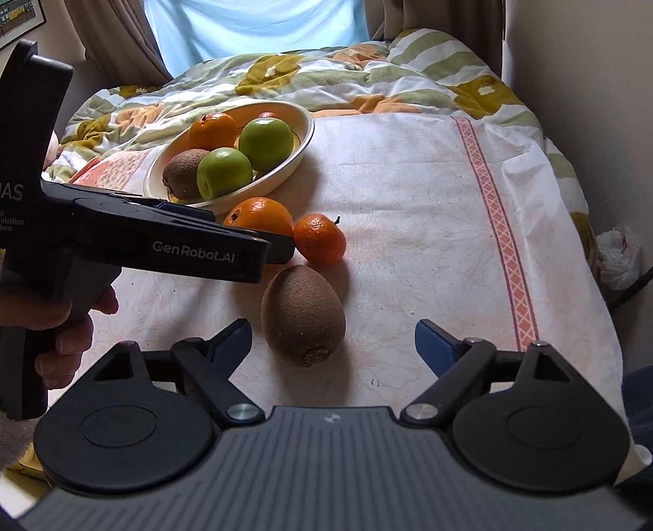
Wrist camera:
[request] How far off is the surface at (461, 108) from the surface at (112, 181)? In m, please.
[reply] 0.774
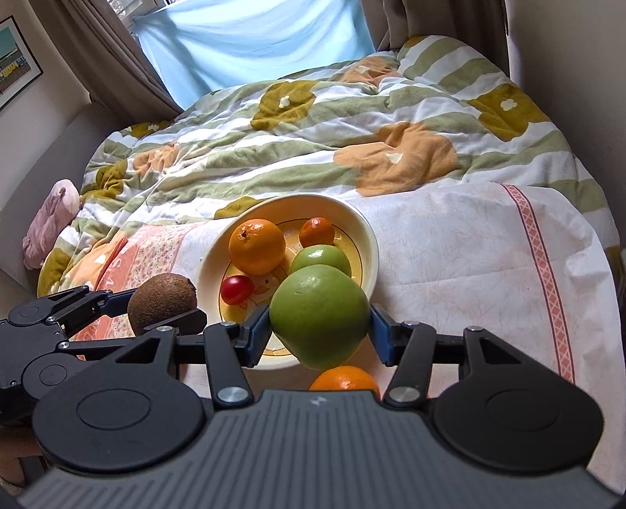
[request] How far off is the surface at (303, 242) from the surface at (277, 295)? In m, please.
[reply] 0.175
